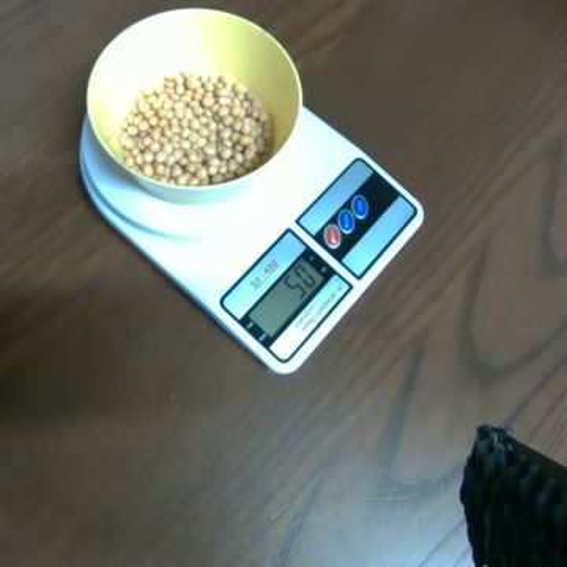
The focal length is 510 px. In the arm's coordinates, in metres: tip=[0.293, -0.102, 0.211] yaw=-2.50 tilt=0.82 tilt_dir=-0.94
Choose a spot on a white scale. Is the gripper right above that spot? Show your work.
White scale: pixel (277, 252)
Spot straight below the gripper: (219, 472)
Offset right in the image: about 0.034 m
Offset up in the image: about 0.129 m
Image right, in the arm's axes = (cos(yaw), sin(yaw)) = (cos(-2.50), sin(-2.50)) = (-0.801, -0.598)
Image up, in the arm's axes = (-sin(yaw), cos(yaw)) = (0.598, -0.801)
Move = offset right * image right + offset up * image up = 0.034 * (-0.801, -0.598) + 0.129 * (0.598, -0.801) = (0.050, -0.124) m
Target = tip + move = (0.293, -0.102) + (0.050, -0.124) = (0.343, -0.226) m
Distance to move = sqrt(0.050^2 + (-0.124)^2) = 0.134 m
Lined up (within 0.02 m)? 0.134 >= 0.02, so no
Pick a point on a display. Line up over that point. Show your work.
Display: pixel (298, 284)
Spot straight below the gripper: (219, 472)
Offset right in the image: about 0.047 m
Offset up in the image: about 0.110 m
Image right, in the arm's axes = (cos(yaw), sin(yaw)) = (cos(-2.50), sin(-2.50)) = (-0.801, -0.598)
Image up, in the arm's axes = (-sin(yaw), cos(yaw)) = (0.598, -0.801)
Move = offset right * image right + offset up * image up = 0.047 * (-0.801, -0.598) + 0.110 * (0.598, -0.801) = (0.028, -0.116) m
Target = tip + move = (0.293, -0.102) + (0.028, -0.116) = (0.321, -0.218) m
Distance to move = sqrt(0.028^2 + (-0.116)^2) = 0.119 m
Lined up already (within 0.02 m)? 0.119 >= 0.02, so no
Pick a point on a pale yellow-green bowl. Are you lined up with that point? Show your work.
Pale yellow-green bowl: pixel (192, 40)
Spot straight below the gripper: (219, 472)
Offset right in the image: about -0.021 m
Offset up in the image: about 0.249 m
Image right, in the arm's axes = (cos(yaw), sin(yaw)) = (cos(-2.50), sin(-2.50)) = (-0.801, -0.598)
Image up, in the arm's axes = (-sin(yaw), cos(yaw)) = (0.598, -0.801)
Move = offset right * image right + offset up * image up = -0.021 * (-0.801, -0.598) + 0.249 * (0.598, -0.801) = (0.166, -0.187) m
Target = tip + move = (0.293, -0.102) + (0.166, -0.187) = (0.459, -0.289) m
Distance to move = sqrt(0.166^2 + (-0.187)^2) = 0.250 m
Lined up (within 0.02 m)? 0.250 >= 0.02, so no
